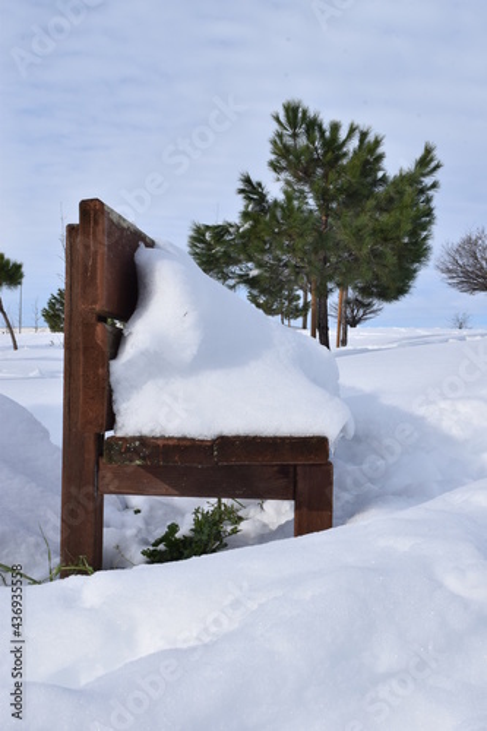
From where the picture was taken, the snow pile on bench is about two hundred three centimetres away.
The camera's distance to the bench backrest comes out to one hundred ninety-four centimetres.
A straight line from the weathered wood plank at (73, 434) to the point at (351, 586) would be eighty-three centimetres long.
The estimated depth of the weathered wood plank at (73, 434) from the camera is two hundred three centimetres.
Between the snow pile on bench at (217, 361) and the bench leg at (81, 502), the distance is forty-six centimetres.
